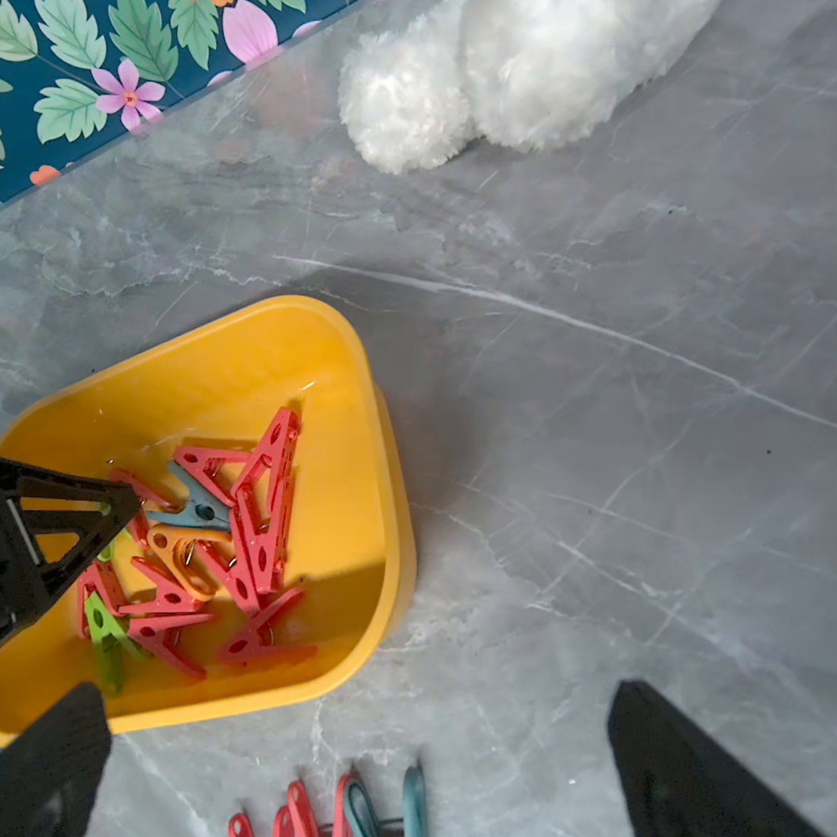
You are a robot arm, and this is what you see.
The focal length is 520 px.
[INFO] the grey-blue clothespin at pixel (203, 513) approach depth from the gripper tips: 17.8 cm.
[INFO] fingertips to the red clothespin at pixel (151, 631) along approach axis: 14.6 cm.
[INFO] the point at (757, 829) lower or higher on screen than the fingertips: Lower.
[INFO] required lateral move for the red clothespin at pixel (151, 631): Left.
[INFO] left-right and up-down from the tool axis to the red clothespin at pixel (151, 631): Left: 11.0 cm, down: 14.2 cm.
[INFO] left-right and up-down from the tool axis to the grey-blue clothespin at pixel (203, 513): Left: 8.2 cm, down: 9.0 cm.
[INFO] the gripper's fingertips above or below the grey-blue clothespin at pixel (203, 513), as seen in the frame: Below.
